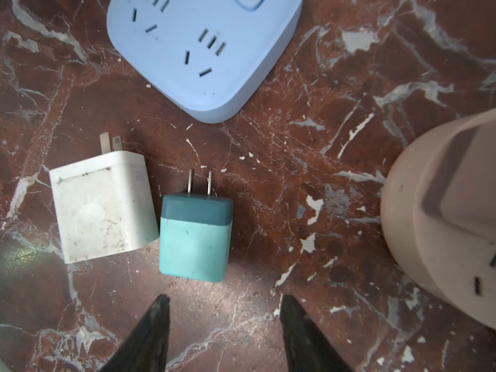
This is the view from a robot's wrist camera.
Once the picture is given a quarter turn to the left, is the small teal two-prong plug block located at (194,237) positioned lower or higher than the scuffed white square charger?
higher
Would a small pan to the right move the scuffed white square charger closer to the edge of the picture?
yes
